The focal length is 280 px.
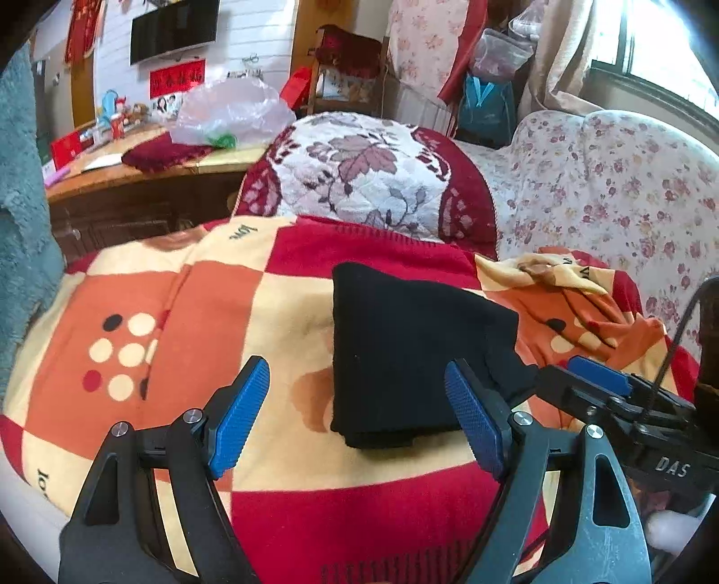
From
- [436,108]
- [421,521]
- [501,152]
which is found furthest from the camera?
[436,108]

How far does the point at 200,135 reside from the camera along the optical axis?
0.566m

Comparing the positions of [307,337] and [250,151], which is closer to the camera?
[307,337]

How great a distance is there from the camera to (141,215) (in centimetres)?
63.2

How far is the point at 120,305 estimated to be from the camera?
9.91 inches

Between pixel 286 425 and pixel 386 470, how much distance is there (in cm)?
9.2

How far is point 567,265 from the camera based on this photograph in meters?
0.339

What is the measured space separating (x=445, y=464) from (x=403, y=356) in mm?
110

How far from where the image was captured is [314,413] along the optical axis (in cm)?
22.2

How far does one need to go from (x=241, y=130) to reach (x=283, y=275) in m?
0.546

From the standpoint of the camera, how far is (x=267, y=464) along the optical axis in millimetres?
181

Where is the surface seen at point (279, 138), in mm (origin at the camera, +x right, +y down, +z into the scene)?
(-192, -392, 602)

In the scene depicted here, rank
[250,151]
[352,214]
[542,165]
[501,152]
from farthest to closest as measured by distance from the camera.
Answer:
[501,152]
[250,151]
[542,165]
[352,214]

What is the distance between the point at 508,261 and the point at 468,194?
152mm

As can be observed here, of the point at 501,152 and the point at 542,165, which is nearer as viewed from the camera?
the point at 542,165

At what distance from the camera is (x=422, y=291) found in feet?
0.794

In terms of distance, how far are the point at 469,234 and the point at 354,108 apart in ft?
3.759

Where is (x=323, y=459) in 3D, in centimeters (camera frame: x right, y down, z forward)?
(-2.6, 13.3, 19.3)

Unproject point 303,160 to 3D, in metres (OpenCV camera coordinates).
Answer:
(-0.097, -0.248, 0.468)

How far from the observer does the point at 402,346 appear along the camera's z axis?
207 millimetres

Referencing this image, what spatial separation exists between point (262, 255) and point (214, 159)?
460 mm

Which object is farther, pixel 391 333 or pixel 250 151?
pixel 250 151

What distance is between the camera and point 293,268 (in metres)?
0.339
